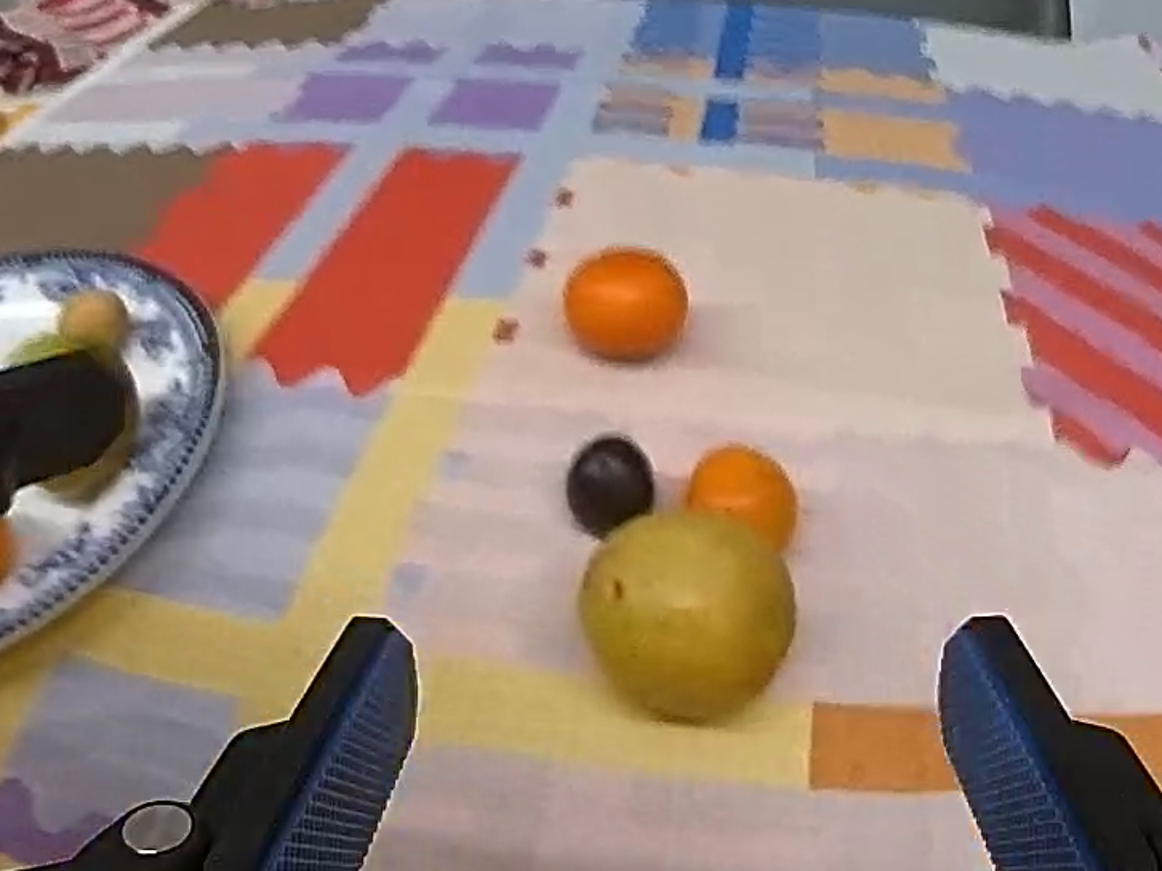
> Please compute the straight-line distance between the plate located at (x=184, y=383) and the dark plum located at (x=612, y=482). In millimetres, please. Reply in plain English.
The 3D distance between the plate located at (x=184, y=383) and the dark plum located at (x=612, y=482) comes to 150 mm.
> the larger orange located at (x=628, y=303) how wide
In millimetres, please. Reply in plain English.
From the image, the width of the larger orange located at (x=628, y=303) is estimated at 41 mm.
> Between the yellow-green pear located at (x=689, y=618) and the dark plum located at (x=612, y=482), which is further from where the shot was taken? Reply in plain English.
Measured from the camera, the farther of the dark plum located at (x=612, y=482) and the yellow-green pear located at (x=689, y=618) is the dark plum.
> How far into the scene is the plate located at (x=184, y=383), counting from the camera? In millimetres, please. Reply in plain English.
The distance between the lens and the plate located at (x=184, y=383) is 295 mm.
